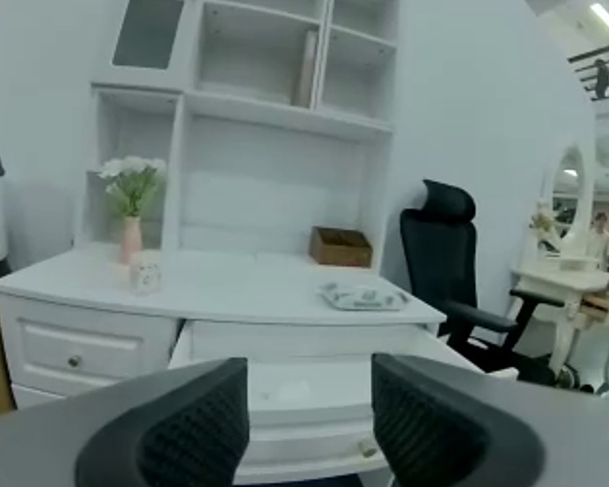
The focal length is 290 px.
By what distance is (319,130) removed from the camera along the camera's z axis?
1023 mm

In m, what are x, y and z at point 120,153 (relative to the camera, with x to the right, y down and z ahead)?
(-0.664, -0.315, 0.927)

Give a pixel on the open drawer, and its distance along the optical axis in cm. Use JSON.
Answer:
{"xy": [304, 449], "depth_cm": 34.4}

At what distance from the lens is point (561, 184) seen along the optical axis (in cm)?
149.6

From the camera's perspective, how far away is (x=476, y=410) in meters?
0.068

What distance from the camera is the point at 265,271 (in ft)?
2.795

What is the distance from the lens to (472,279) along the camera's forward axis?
4.021 feet

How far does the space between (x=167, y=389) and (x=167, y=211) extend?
2.662 ft

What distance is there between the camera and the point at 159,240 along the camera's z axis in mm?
924

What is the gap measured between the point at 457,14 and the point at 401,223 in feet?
3.757

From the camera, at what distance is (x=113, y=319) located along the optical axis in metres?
0.482

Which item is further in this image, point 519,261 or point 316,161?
point 519,261

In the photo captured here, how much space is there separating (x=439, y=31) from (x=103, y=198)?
5.205 feet

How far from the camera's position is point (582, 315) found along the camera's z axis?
1079 mm

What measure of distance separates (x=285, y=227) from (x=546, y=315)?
4.397 ft

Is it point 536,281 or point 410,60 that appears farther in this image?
point 536,281

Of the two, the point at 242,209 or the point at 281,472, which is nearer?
the point at 281,472

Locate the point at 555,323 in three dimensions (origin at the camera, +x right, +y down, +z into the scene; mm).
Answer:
(1230, 416, 1143)
